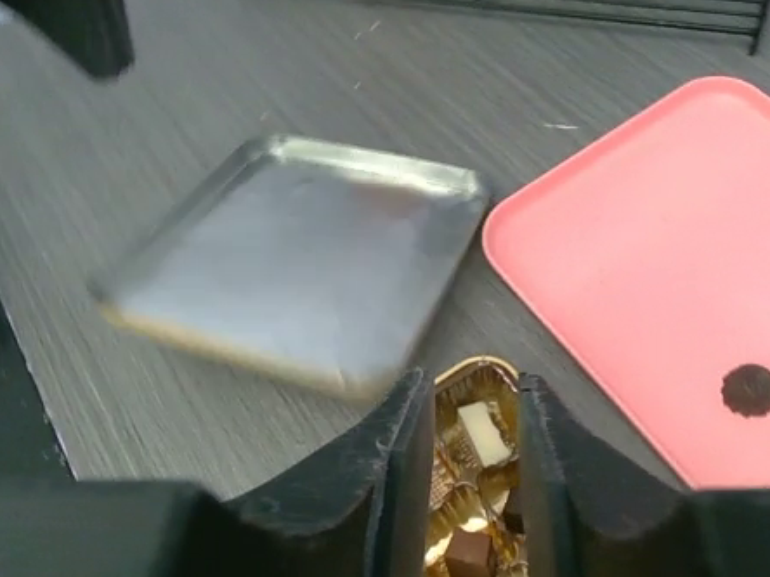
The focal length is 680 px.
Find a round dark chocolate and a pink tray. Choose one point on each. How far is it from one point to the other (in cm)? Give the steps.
Round dark chocolate: pixel (750, 387), depth ≈ 34.9 cm
Pink tray: pixel (711, 239), depth ≈ 41.0 cm
Gap in the image plane ≈ 8.2 cm
Depth gap = 41.0 − 34.9 = 6.1 cm
Distance = √(gap in the image plane² + depth gap²) = √(8.2² + 6.1²) = 10.2 cm
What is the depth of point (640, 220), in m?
0.42
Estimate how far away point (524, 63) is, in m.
0.50
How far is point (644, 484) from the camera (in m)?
0.08
